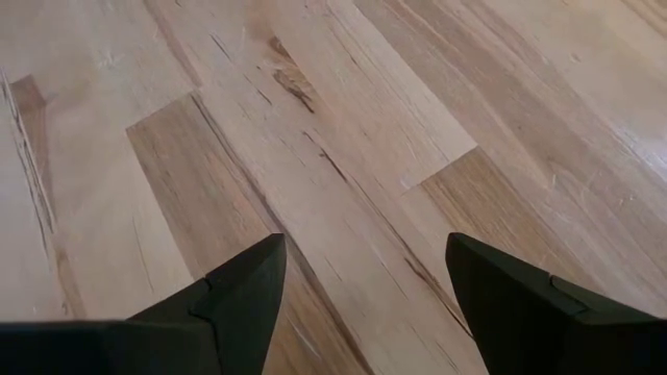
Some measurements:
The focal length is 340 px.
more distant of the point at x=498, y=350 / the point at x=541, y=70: point at x=541, y=70
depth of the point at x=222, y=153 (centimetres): 15
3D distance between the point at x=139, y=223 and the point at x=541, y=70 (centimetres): 19
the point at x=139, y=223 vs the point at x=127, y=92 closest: point at x=139, y=223
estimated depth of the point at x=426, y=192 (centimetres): 14
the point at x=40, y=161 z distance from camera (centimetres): 16
